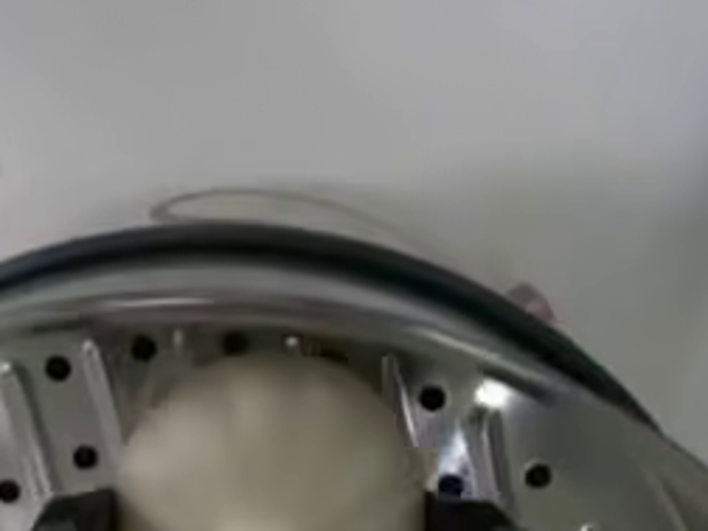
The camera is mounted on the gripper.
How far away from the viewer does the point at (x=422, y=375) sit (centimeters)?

23.9 cm

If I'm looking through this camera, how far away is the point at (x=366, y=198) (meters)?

0.378 m

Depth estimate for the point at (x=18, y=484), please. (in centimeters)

23.3 cm

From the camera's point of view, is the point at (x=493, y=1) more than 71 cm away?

nope

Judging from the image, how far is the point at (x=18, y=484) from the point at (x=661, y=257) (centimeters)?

27.3 cm

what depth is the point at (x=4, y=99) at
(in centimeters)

35.4 cm

